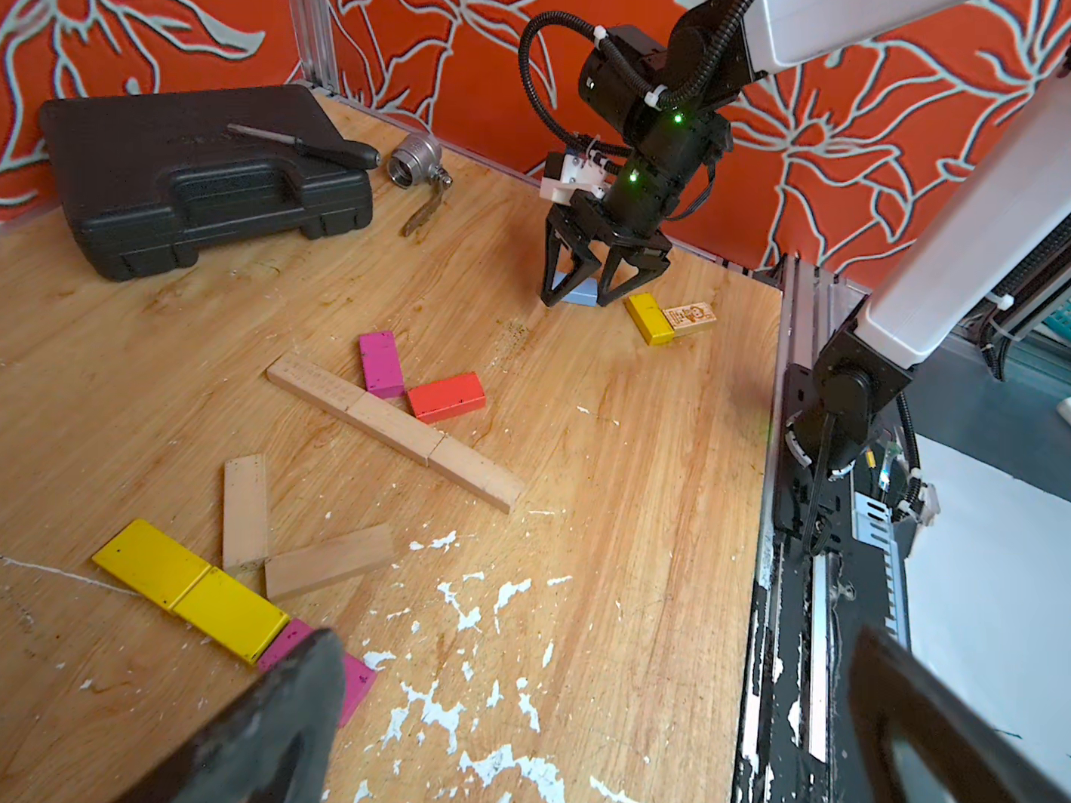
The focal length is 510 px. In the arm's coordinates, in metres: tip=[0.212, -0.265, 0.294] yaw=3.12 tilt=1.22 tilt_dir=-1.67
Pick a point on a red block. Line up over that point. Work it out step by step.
Red block: at (454, 396)
Going straight down, the gripper lands at: (499, 793)
Error right in the image ≈ -0.070 m
Error up in the image ≈ 0.250 m
Image right, in the arm's axes = (cos(yaw), sin(yaw)) = (cos(3.12), sin(3.12)) = (-1.000, 0.022)
Image up, in the arm's axes = (-sin(yaw), cos(yaw)) = (-0.022, -1.000)
Move = error right · image right + error up · image up = -0.070 · (-1.000, 0.022) + 0.250 · (-0.022, -1.000) = (0.065, -0.252) m
Goal = tip + move = (0.212, -0.265) + (0.065, -0.252) = (0.277, -0.517) m
Distance to move = √(0.065² + (-0.252)²) = 0.260 m
Already lined up (within 0.02 m)? 0.260 ≥ 0.02, so no
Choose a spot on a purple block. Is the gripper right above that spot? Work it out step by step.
Purple block: at (379, 343)
Going straight down, the gripper lands at: (499, 793)
Error right in the image ≈ -0.144 m
Error up in the image ≈ 0.292 m
Image right, in the arm's axes = (cos(yaw), sin(yaw)) = (cos(3.12), sin(3.12)) = (-1.000, 0.022)
Image up, in the arm's axes = (-sin(yaw), cos(yaw)) = (-0.022, -1.000)
Move = error right · image right + error up · image up = -0.144 · (-1.000, 0.022) + 0.292 · (-0.022, -1.000) = (0.138, -0.295) m
Goal = tip + move = (0.212, -0.265) + (0.138, -0.295) = (0.350, -0.560) m
Distance to move = √(0.138² + (-0.295)²) = 0.326 m
Lined up (within 0.02 m)? 0.326 ≥ 0.02, so no
